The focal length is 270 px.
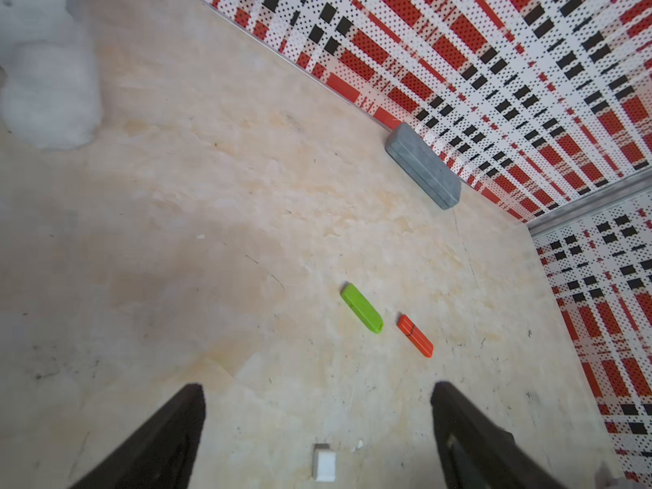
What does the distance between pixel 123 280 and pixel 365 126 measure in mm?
418

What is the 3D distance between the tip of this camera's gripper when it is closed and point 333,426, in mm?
177

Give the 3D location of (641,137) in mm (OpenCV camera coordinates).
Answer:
(649, -207, 586)

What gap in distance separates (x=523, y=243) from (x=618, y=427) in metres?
0.396

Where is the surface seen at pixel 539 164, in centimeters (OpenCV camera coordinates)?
(49.6, -17.5, 65.7)

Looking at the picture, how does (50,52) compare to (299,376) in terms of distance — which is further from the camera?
(299,376)

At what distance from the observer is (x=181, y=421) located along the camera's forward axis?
0.265 ft

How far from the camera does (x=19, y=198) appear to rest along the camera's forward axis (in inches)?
6.91

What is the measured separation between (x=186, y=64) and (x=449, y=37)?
0.402 meters

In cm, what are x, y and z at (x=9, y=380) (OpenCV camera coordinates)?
(-17.4, 7.0, 14.5)

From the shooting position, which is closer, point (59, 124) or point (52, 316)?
point (52, 316)

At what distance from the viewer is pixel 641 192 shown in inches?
26.17

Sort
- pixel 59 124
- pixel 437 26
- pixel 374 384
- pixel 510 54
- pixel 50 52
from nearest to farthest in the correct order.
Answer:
pixel 50 52 < pixel 59 124 < pixel 374 384 < pixel 437 26 < pixel 510 54

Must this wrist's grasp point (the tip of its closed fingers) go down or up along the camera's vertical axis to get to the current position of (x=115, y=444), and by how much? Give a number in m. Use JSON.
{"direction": "down", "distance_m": 0.062}

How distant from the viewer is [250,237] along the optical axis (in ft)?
0.872

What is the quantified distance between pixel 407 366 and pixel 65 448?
11.53 inches

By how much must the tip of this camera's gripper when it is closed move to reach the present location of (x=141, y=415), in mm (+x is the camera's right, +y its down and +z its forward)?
(-114, 52, 76)

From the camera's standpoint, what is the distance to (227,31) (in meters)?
0.367

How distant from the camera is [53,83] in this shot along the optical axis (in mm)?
172

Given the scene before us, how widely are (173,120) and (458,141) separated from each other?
22.56 inches

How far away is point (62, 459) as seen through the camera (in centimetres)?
14.6

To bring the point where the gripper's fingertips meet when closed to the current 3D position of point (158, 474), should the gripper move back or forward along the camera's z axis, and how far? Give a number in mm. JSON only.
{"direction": "back", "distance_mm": 24}

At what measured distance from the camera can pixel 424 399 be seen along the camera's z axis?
1.034 ft

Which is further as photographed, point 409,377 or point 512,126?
point 512,126

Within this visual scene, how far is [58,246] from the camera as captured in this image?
0.584 ft

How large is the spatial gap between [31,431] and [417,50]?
597 mm

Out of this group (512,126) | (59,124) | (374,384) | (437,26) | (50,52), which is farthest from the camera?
(512,126)
